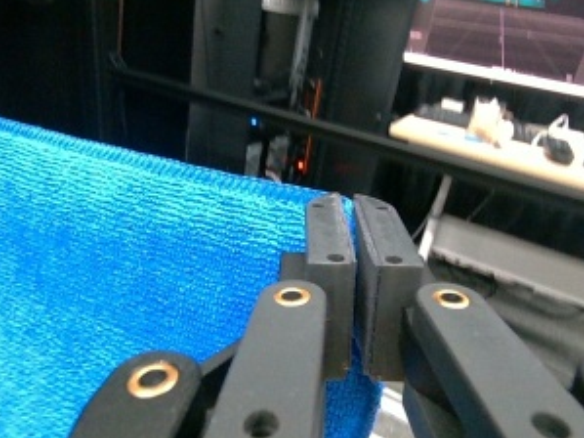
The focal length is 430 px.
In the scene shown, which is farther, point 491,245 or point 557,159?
point 491,245

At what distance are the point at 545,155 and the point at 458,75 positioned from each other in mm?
416

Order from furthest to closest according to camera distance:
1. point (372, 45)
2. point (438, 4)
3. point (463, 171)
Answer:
point (372, 45), point (438, 4), point (463, 171)

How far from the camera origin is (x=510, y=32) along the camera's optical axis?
120.3 centimetres

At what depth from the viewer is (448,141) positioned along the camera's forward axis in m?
1.014

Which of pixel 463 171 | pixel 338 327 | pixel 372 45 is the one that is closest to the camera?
pixel 338 327

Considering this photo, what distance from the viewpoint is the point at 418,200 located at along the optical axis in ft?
6.129

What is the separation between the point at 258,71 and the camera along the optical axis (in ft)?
5.782

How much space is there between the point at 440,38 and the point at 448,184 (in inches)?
18.34

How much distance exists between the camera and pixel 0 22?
112.3cm

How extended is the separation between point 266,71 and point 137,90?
584 mm

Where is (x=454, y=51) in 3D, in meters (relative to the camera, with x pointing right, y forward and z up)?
(0.498, 1.274, 0.514)

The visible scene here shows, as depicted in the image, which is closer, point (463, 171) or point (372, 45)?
point (463, 171)

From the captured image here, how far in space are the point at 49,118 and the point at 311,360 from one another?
148.6cm

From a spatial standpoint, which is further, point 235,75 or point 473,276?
point 473,276

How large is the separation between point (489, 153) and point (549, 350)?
946 millimetres

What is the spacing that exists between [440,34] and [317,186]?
91.5 cm

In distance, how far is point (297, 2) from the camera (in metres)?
1.773

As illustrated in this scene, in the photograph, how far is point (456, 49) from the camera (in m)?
1.271

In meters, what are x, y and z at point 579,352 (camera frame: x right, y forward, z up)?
(1.050, 1.495, -0.489)

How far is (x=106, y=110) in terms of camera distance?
1.370 meters

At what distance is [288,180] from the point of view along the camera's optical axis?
201.1 centimetres

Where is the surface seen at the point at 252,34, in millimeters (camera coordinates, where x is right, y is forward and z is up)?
(-122, 1344, 585)
